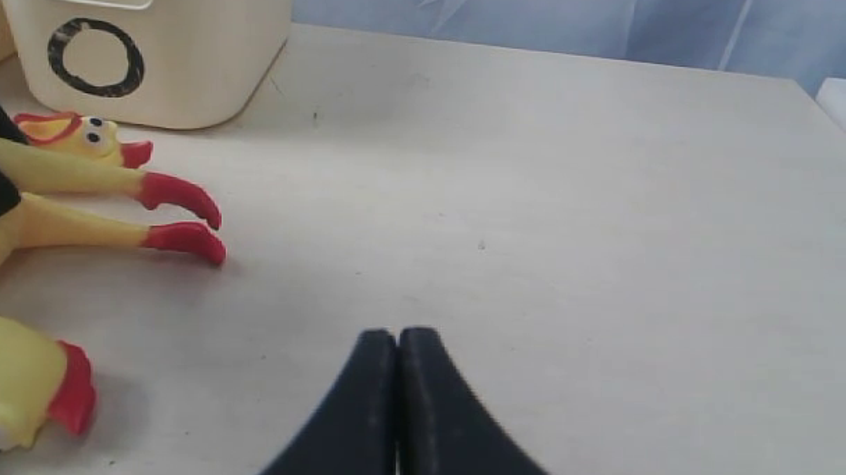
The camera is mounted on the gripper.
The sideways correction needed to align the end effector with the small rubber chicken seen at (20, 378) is 14.7 centimetres to the left.
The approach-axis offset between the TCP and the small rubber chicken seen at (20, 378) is 13.2 centimetres.
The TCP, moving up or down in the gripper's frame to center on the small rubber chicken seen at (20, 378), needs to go 9.1 centimetres down.
